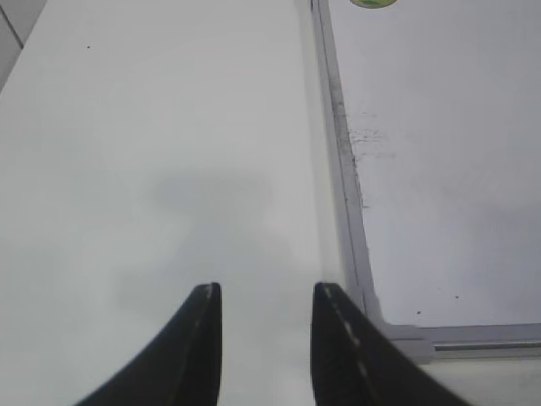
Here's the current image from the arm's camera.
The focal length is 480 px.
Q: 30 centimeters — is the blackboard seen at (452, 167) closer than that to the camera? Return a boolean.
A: False
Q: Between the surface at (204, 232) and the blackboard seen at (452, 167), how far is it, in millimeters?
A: ~200 millimeters
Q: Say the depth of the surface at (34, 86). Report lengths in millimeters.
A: ~501 millimeters
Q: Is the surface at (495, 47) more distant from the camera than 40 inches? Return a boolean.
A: False
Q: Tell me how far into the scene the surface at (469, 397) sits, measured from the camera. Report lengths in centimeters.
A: ~29.4 centimeters
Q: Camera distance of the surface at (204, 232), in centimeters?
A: ~37.4 centimeters
